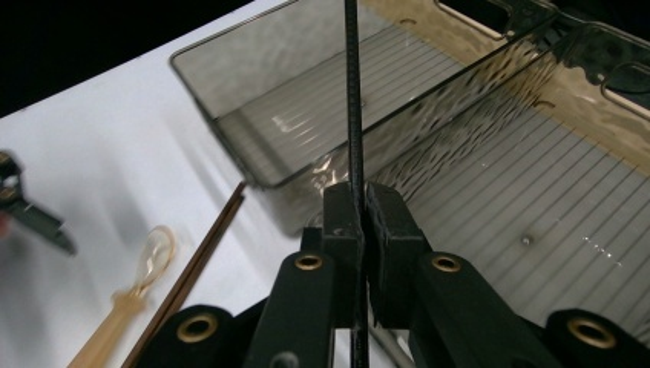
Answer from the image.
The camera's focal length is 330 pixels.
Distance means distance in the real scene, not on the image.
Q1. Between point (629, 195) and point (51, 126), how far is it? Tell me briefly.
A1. It's about 51.3 centimetres.

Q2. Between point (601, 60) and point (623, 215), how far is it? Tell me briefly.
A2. It's about 11.5 centimetres.

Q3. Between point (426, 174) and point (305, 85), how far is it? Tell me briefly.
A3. It's about 15.7 centimetres.

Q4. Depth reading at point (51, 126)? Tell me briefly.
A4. Looks like 33.4 centimetres.

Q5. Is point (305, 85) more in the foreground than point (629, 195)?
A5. no

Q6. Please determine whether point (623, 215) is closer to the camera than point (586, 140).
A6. yes

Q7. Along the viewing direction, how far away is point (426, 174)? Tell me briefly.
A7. Depth: 24.6 centimetres.

